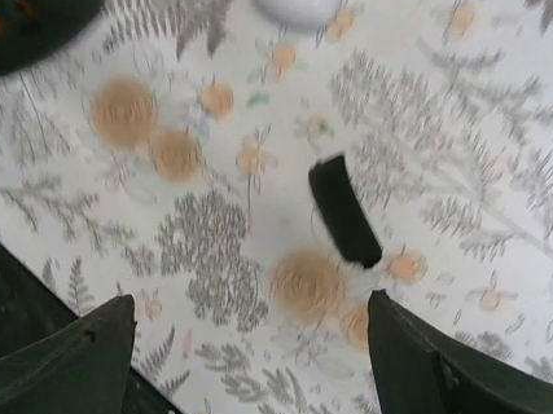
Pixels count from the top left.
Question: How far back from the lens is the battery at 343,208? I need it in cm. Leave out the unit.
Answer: 27.6

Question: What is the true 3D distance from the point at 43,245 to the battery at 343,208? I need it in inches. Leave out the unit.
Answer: 7.2

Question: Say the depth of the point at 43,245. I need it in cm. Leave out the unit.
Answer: 30.6

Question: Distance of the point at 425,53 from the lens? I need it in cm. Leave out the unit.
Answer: 27.5

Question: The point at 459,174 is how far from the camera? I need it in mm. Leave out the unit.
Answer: 273

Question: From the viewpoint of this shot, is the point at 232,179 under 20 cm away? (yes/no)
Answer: no

